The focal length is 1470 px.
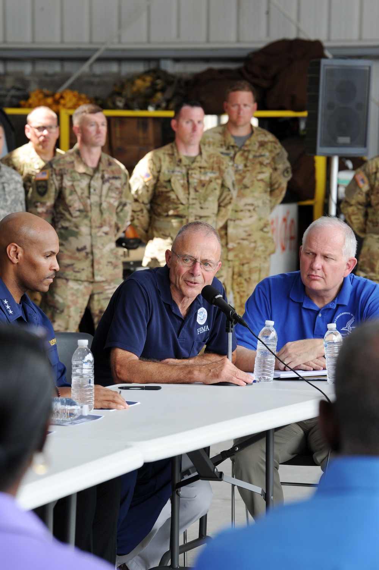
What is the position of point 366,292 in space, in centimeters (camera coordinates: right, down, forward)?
(72, 3, 601)

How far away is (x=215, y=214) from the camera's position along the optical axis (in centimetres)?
1081

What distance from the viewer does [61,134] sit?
1498cm

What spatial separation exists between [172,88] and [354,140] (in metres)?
5.78

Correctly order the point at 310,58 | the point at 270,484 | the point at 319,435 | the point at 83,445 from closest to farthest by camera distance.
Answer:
the point at 83,445, the point at 270,484, the point at 319,435, the point at 310,58

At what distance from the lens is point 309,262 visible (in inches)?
236

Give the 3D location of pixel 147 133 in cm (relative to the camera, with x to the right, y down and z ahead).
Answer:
(-42, -153, 1486)

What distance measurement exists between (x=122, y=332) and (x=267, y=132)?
20.4ft

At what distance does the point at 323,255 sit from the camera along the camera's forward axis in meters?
5.96

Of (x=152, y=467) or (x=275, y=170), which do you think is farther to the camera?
(x=275, y=170)

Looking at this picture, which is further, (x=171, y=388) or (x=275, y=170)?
(x=275, y=170)

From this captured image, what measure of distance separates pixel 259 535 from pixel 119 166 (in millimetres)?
8678

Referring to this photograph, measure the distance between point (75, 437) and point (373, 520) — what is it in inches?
85.0

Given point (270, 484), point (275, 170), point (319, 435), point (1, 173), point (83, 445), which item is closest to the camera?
point (83, 445)

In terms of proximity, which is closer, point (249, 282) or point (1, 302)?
point (1, 302)

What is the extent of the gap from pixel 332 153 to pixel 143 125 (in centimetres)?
447

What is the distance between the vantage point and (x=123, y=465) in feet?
10.6

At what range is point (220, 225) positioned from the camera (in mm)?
10953

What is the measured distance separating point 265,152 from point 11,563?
9961 millimetres

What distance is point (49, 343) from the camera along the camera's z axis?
4.87 m

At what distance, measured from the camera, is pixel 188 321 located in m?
5.61

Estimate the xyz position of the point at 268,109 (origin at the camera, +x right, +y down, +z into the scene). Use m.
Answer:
(0.82, -1.84, 15.42)

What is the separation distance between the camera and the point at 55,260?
534cm
